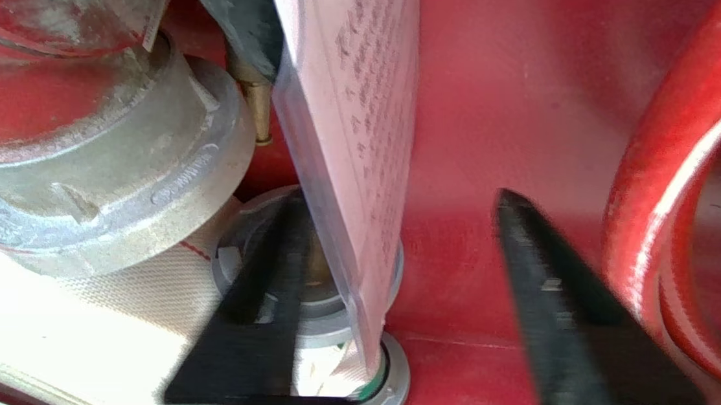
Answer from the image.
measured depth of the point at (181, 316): 216 millimeters.
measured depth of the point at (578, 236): 273 millimeters.
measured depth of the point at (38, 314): 195 millimeters.
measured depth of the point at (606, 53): 182 millimeters.
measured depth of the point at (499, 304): 377 millimeters.
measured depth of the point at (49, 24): 96 millimeters.
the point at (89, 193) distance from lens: 139 millimeters.
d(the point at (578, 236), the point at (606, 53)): 132 millimeters.
